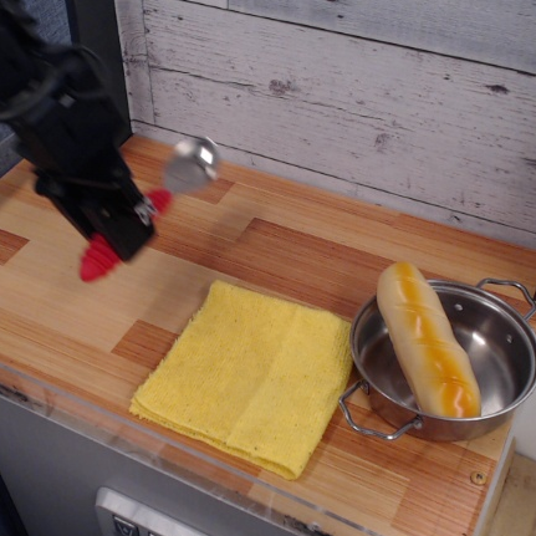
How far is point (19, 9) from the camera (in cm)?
36.2
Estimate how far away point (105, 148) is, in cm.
39.6
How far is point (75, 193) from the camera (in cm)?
43.1
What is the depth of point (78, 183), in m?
0.420
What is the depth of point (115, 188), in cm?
40.1
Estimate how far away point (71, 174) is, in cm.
39.3
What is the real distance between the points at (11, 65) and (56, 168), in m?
0.058
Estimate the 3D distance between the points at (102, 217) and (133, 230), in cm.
3.1
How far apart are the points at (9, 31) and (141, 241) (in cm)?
13.4
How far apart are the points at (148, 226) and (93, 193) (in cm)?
4.6
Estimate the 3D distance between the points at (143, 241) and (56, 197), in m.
0.055
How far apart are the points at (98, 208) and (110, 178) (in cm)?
2.6
